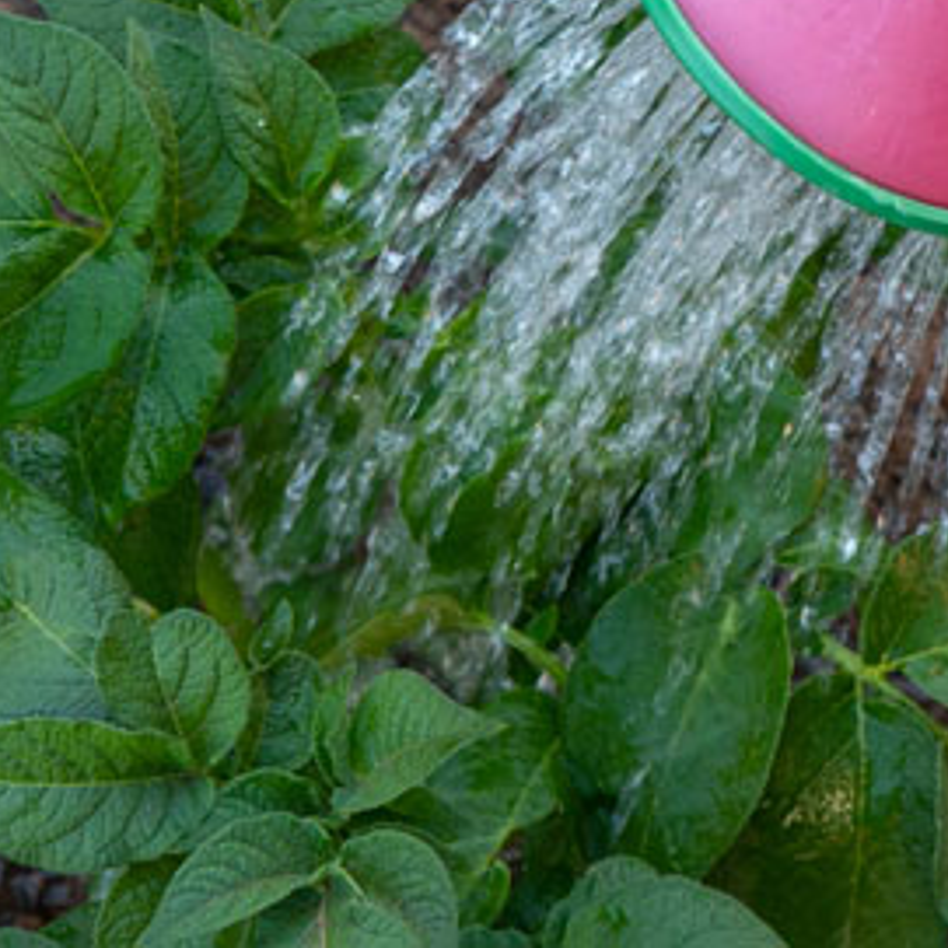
| the wet leaf at (676, 711) width across (meters) | 0.04 |
| closer one (the wet leaf at (676, 711), the green rim on watering can at (753, 110)) | green rim on watering can |
